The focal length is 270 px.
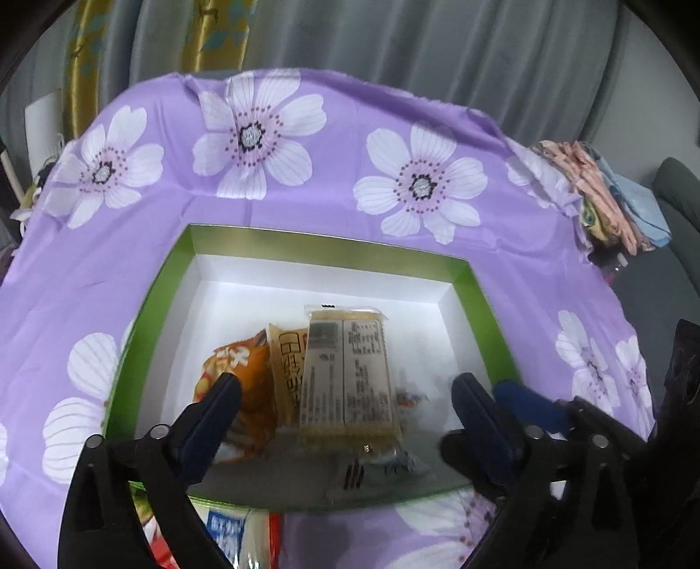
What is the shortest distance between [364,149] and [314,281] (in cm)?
26.5

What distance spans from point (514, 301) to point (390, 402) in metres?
0.290

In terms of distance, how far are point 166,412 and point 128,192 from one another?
1.223 feet

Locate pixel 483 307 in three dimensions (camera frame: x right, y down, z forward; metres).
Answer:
(0.121, 0.007, 0.220)

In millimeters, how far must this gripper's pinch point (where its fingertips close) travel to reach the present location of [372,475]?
78

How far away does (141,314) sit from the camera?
0.133m

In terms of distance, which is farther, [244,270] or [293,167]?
[293,167]

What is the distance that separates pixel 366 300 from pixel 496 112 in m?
0.969

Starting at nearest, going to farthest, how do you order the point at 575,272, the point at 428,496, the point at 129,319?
the point at 428,496
the point at 129,319
the point at 575,272

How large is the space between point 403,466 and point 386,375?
0.203 ft

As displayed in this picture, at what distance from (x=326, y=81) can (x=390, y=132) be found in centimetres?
13.7

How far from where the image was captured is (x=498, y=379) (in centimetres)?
18.7

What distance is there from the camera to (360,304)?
0.272 m

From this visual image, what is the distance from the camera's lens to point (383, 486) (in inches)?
5.60

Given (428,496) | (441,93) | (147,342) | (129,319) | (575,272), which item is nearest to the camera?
(428,496)

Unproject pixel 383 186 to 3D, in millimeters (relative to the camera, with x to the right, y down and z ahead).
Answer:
(59, -186, 415)

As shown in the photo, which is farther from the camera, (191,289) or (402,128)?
(402,128)

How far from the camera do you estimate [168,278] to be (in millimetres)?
169

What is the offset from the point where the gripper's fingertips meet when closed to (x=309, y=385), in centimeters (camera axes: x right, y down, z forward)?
(-2.2, 1.7, 2.3)

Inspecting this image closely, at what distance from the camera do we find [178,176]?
35.4cm

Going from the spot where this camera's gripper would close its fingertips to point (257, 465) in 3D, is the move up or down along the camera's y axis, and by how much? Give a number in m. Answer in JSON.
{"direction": "down", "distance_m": 0.078}

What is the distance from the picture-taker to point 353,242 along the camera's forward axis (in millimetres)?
226

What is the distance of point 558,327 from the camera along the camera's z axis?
1.069ft

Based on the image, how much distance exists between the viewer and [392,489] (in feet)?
0.467

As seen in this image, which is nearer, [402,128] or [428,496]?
[428,496]

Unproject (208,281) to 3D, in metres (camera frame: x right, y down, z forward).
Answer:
(-0.139, -0.017, 0.242)

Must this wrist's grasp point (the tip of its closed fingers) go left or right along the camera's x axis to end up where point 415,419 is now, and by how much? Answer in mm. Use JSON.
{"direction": "right", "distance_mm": 56}
